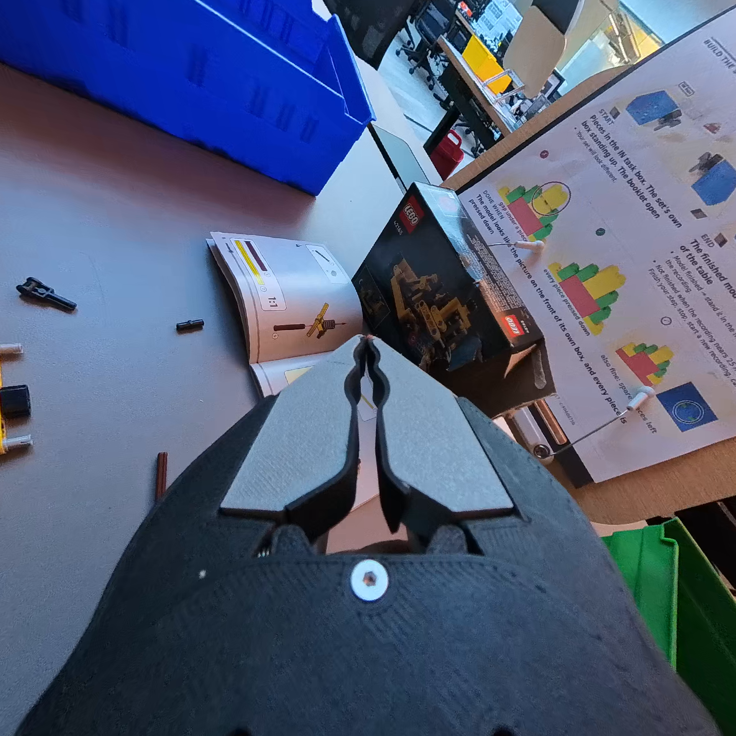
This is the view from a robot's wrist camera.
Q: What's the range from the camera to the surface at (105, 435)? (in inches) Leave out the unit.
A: 6.3
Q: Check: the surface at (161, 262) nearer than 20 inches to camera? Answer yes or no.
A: yes
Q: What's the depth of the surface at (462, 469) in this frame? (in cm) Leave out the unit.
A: 7.3
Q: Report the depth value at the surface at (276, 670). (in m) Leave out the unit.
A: 0.041
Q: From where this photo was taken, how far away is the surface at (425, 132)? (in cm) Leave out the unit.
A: 339.5
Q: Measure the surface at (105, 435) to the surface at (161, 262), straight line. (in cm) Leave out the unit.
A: 12.5
